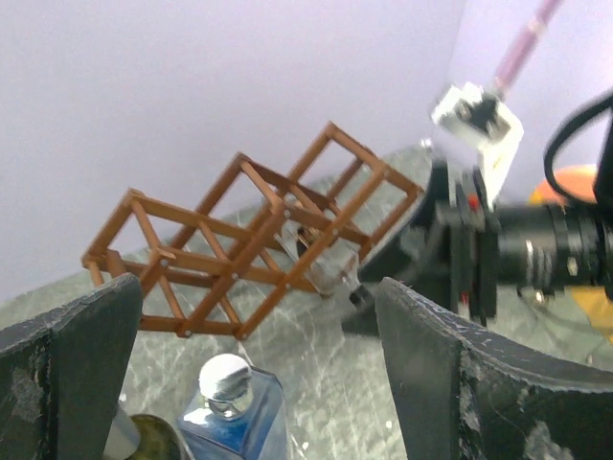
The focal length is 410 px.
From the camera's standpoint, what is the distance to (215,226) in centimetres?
60.1

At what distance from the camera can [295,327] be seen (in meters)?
0.643

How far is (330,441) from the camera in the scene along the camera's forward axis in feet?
1.724

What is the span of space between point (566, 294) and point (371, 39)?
1.742ft

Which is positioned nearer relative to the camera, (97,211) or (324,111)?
(97,211)

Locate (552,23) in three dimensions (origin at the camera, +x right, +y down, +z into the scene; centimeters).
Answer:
(40.8, -34.4, 71.8)

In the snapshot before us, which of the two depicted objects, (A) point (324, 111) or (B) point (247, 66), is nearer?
(B) point (247, 66)

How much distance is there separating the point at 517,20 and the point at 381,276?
0.660m

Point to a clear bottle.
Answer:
(329, 271)

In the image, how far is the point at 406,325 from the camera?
4.66 inches

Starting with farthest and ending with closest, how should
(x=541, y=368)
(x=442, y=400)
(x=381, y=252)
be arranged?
(x=381, y=252)
(x=442, y=400)
(x=541, y=368)

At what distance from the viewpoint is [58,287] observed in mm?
686

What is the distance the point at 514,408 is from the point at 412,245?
27.6cm

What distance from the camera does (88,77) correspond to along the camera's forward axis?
0.552 meters

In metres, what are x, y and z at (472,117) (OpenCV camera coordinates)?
(0.096, -0.065, 0.248)

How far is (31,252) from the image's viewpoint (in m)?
0.651

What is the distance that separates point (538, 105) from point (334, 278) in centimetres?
51.8

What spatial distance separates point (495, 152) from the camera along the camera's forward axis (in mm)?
252
